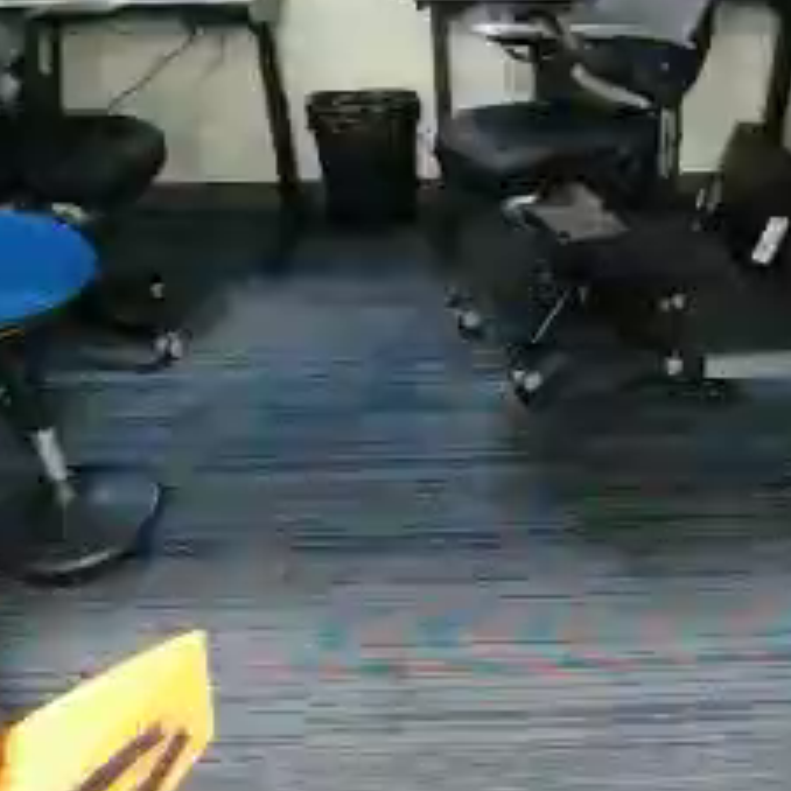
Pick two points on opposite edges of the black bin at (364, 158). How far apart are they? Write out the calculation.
Real span ≈ 41.7 cm
Edge pixels: (364, 92), (364, 225)
Apparent span = 225 − 92 = 133 px
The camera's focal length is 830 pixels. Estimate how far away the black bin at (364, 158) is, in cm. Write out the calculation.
Depth = focal length × real span ÷ apparent span = 830 × 41.7 ÷ 133 = 260.2 cm
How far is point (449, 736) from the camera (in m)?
1.217
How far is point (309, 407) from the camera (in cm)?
191.7
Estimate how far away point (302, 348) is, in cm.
215.4
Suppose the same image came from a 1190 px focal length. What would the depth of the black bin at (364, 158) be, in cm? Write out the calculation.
Depth = focal length × real span ÷ apparent span = 1190 × 41.7 ÷ 133 = 373.1 cm
